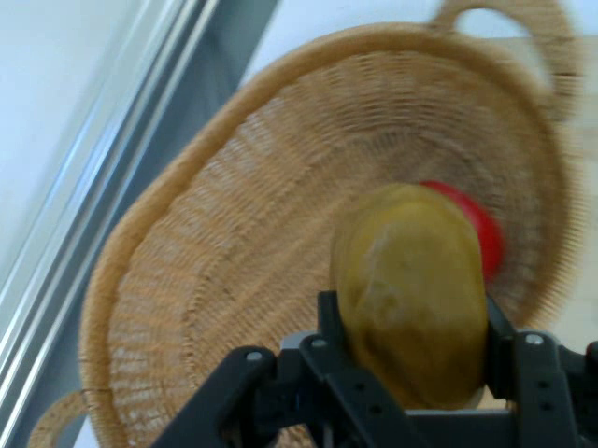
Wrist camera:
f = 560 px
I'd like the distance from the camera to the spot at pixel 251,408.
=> 5.0 in
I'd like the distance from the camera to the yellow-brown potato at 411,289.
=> 5.9 in
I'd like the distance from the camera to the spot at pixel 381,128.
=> 17.2 in
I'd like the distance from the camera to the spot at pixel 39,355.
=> 23.9 in
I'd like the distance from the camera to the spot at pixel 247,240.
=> 18.1 in
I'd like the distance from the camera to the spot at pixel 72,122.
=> 24.2 in
